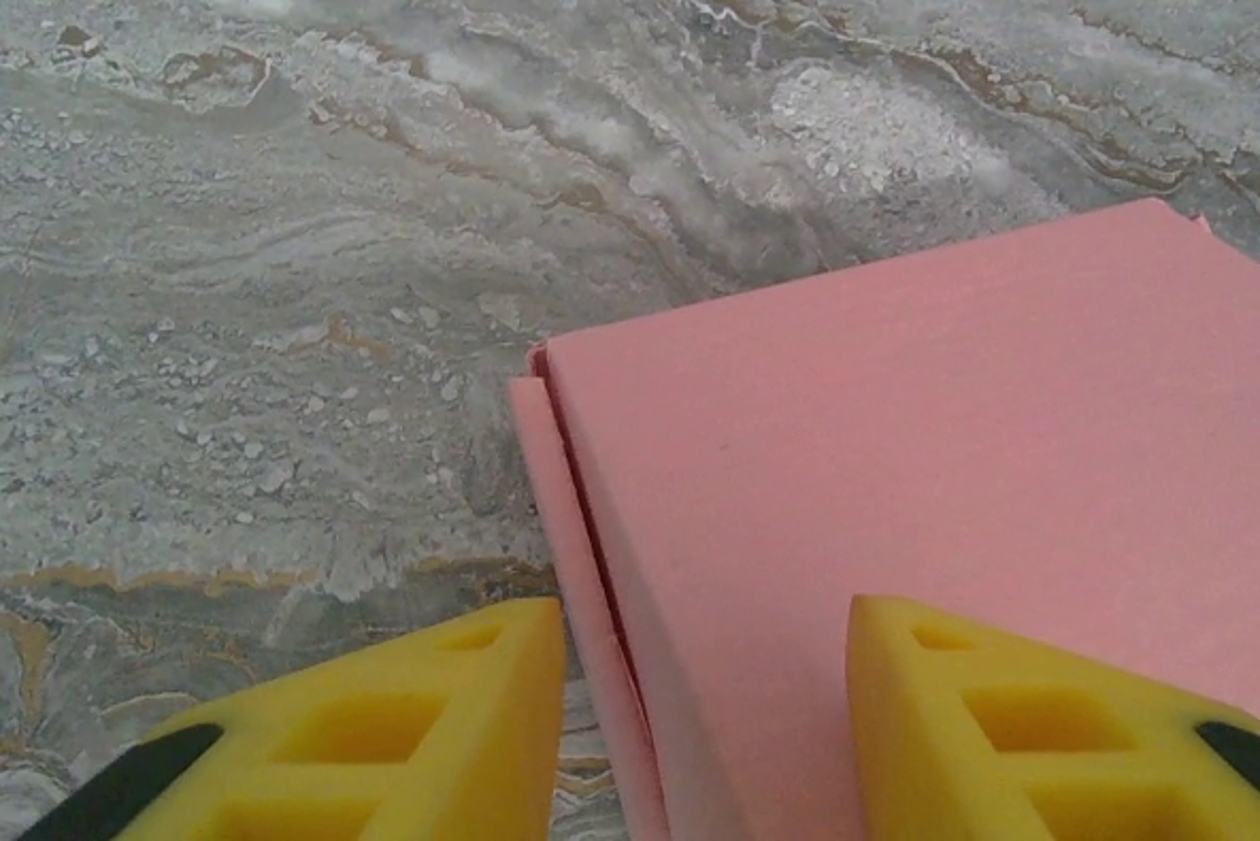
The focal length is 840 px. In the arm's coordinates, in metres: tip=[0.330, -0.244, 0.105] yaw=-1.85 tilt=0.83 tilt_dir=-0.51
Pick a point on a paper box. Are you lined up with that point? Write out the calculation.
Paper box: at (1075, 435)
Spot straight below the gripper: (670, 644)
Offset right in the picture ~ 0.069 m
Offset up in the picture ~ 0.033 m
Picture right, in the arm's axes = (cos(yaw), sin(yaw)) = (cos(-1.85), sin(-1.85)) = (-0.276, -0.961)
Picture up, in the arm's axes = (-sin(yaw), cos(yaw)) = (0.961, -0.276)
Move = offset right * picture right + offset up * picture up = 0.069 * (-0.276, -0.961) + 0.033 * (0.961, -0.276) = (0.013, -0.075) m
Target = tip + move = (0.330, -0.244) + (0.013, -0.075) = (0.343, -0.319) m
Length of the move = sqrt(0.013**2 + (-0.075)**2) = 0.076 m
Lined up (within 0.02 m)? 0.076 >= 0.02, so no
